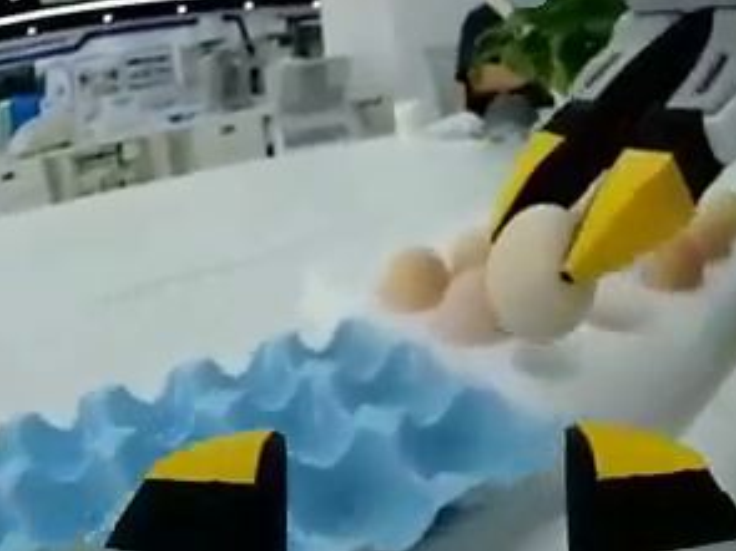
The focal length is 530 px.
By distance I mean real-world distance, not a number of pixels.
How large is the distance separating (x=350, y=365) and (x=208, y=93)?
3500mm

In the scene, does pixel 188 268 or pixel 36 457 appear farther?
pixel 188 268

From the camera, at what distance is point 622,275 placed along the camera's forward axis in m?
0.289

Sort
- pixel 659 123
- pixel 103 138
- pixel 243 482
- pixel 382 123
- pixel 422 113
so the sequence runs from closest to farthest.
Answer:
pixel 243 482 < pixel 659 123 < pixel 422 113 < pixel 103 138 < pixel 382 123

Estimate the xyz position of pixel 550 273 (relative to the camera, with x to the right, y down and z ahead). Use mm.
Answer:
(58, 0, 164)

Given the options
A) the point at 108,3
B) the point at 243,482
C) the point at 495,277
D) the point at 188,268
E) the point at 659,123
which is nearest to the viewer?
the point at 243,482

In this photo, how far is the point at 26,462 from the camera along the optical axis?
191 mm

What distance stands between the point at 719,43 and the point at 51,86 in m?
6.323

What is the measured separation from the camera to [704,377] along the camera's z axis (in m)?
0.224

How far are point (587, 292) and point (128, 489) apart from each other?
0.589 ft

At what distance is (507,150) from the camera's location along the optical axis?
0.869m

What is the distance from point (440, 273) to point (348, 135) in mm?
3009

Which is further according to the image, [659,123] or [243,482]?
[659,123]

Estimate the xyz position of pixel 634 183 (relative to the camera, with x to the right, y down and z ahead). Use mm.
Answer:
(81, -26, 145)

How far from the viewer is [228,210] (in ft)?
2.276

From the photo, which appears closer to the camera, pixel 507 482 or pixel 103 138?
pixel 507 482

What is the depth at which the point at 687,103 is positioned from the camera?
0.145 metres

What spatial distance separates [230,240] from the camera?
0.564 metres

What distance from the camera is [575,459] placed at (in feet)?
0.335

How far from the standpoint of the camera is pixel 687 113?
143 millimetres

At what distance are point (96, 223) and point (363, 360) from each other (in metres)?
0.620

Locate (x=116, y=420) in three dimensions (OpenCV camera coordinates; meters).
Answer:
(-0.114, 0.070, 0.217)

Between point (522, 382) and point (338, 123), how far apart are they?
308.2cm
